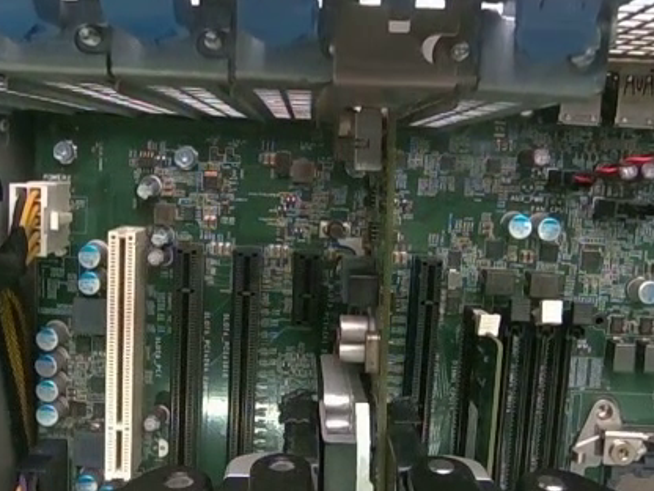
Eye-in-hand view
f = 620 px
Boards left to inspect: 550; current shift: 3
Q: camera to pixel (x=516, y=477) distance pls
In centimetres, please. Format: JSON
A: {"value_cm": 22.5}
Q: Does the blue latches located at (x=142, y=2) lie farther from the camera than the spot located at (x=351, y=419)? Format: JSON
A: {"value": false}
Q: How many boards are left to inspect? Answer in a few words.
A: 550 boards
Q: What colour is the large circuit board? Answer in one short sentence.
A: The circuit board is green.
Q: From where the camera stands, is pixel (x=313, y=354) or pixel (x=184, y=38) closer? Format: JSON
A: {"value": "pixel (x=184, y=38)"}
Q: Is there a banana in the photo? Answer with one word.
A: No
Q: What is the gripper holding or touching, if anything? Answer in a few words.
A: Nothing that can be clearly seen
